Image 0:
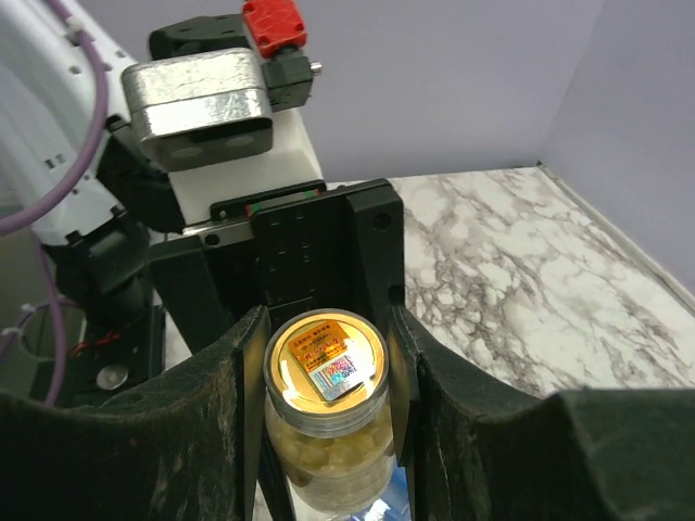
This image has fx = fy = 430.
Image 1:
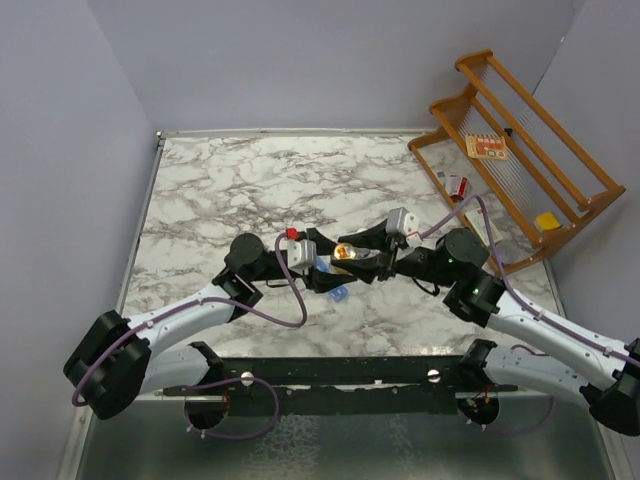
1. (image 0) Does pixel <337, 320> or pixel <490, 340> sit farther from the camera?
pixel <490, 340>
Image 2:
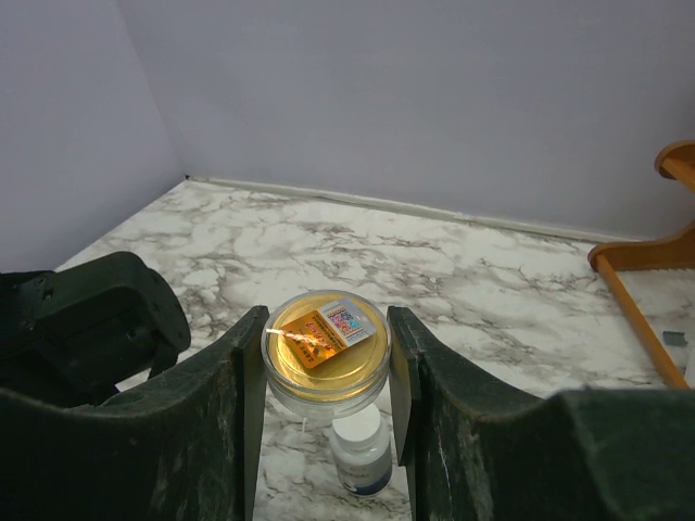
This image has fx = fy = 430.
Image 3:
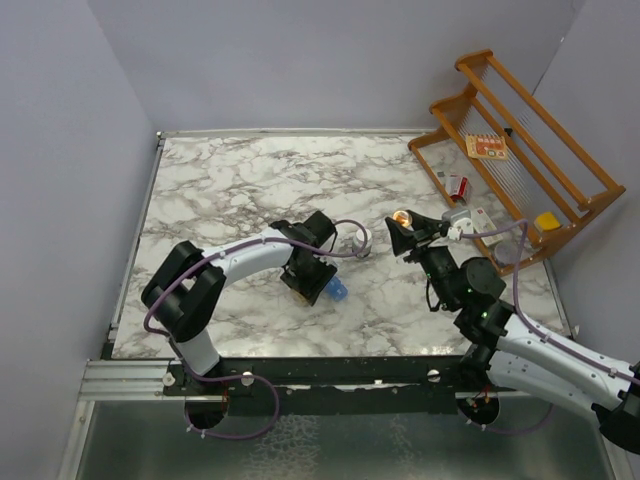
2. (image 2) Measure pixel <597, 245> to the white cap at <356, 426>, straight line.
16.2 inches
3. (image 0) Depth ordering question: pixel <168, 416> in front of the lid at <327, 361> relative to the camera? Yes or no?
yes
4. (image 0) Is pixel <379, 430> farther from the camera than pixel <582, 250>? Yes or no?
no
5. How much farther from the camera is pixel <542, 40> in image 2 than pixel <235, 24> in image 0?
12.1 inches
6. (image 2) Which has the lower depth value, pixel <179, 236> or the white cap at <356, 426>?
the white cap at <356, 426>
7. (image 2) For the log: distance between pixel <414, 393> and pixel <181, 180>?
38.4 inches
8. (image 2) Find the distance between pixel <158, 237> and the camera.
29.4 inches
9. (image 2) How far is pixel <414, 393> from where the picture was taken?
3.8 inches
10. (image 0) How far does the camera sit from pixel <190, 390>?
3.1 inches
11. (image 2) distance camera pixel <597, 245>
21.6 inches
